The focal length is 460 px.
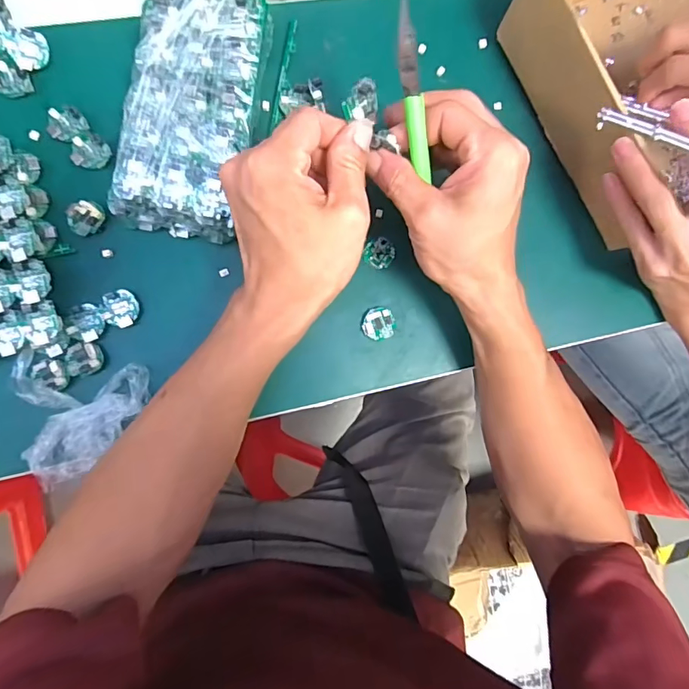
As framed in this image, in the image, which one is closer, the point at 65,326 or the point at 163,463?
the point at 163,463

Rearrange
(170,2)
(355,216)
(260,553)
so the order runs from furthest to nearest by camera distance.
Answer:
(260,553), (170,2), (355,216)

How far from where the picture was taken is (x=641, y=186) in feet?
0.930

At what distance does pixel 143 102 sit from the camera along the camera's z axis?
0.289 metres

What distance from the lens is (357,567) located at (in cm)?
46.8

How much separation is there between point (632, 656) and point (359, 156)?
1.052ft

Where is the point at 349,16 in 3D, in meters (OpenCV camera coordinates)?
(0.005, -0.254, 0.348)

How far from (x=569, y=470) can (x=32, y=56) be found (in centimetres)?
46.1

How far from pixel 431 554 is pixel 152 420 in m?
0.365

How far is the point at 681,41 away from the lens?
11.36 inches

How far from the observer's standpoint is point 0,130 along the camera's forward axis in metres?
0.329

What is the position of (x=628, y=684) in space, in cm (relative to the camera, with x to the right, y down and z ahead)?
(15.2, 18.0, 24.2)

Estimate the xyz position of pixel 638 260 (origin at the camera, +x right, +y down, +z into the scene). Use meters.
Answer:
(0.212, -0.061, 0.313)

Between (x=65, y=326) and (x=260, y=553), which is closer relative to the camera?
(x=65, y=326)

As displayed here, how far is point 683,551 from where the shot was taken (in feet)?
3.550

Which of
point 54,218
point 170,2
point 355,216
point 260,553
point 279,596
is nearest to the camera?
point 355,216

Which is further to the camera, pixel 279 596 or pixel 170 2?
pixel 279 596

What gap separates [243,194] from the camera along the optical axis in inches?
9.65

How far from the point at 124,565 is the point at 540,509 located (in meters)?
0.274

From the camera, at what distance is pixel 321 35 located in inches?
13.58

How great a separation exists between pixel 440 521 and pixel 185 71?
0.479 meters

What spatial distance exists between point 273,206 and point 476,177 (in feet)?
0.371

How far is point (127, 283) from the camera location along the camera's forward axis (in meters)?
0.333
